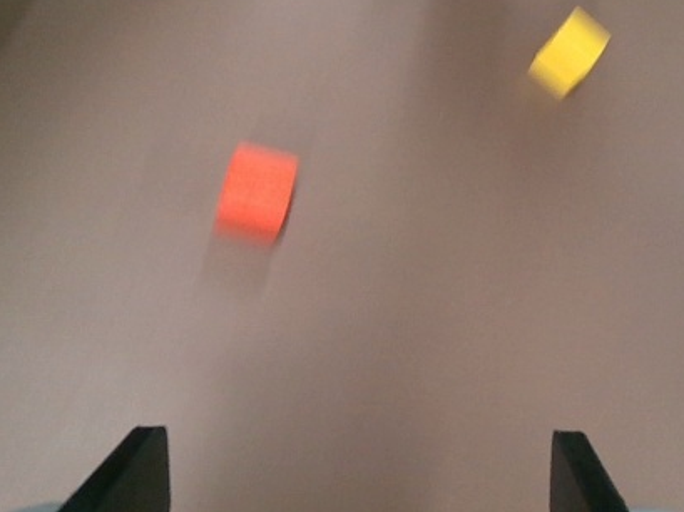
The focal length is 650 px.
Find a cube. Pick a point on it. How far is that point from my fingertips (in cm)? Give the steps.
Where the fingertips would meet: at (362, 444), depth ≈ 16.4 cm
Cube: at (574, 49), depth ≈ 64.8 cm
Ahead = object depth − fingertip depth = 64.8 − 16.4 = 48.4 cm
Right of the fingertips ≈ 18.2 cm
Down from the fingertips ≈ -21.3 cm
Straight-line distance = √(ahead² + right² + down²) = √(48.4² + 18.2² + (-21.3)²) = 55.9 cm
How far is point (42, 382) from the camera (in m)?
0.445
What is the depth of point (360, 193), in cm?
58.0
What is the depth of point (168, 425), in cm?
46.0
